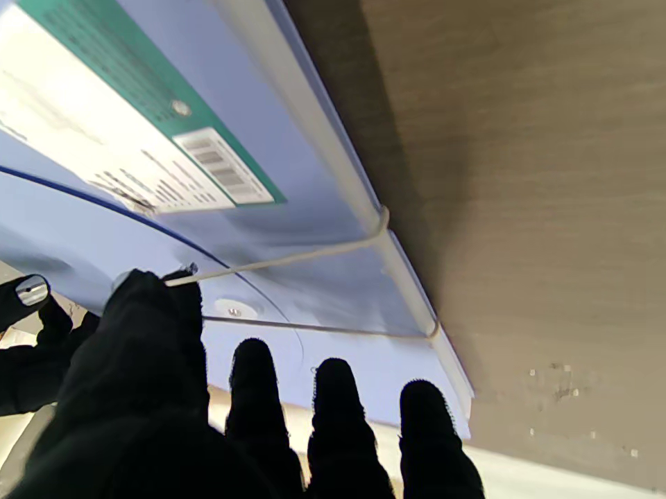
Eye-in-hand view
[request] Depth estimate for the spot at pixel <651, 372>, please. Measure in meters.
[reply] 0.194 meters
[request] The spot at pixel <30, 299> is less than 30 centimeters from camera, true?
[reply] Yes
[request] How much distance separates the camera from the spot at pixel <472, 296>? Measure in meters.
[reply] 0.175 meters
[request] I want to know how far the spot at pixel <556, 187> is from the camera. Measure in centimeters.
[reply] 11.4 centimeters
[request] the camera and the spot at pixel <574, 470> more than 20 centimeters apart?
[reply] Yes
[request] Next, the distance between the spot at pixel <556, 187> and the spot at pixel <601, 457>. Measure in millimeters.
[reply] 327 millimeters
